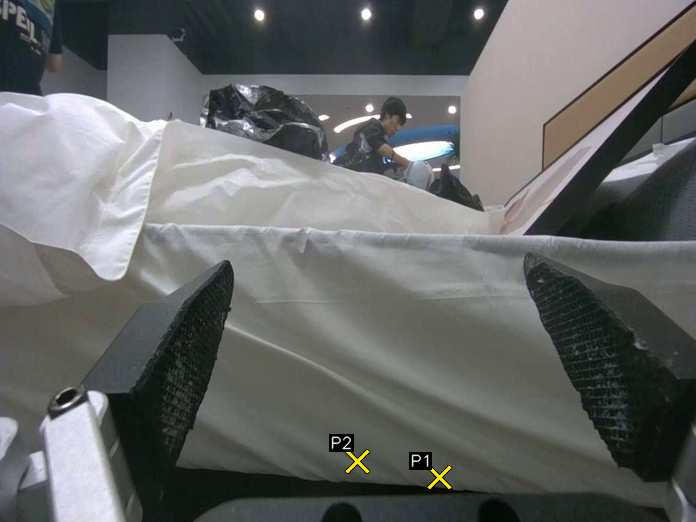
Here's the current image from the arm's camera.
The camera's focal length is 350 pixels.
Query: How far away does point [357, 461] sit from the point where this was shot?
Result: It's 325 mm away.
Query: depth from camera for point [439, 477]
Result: Approximately 318 mm.
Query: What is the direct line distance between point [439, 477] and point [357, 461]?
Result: Approximately 76 mm.
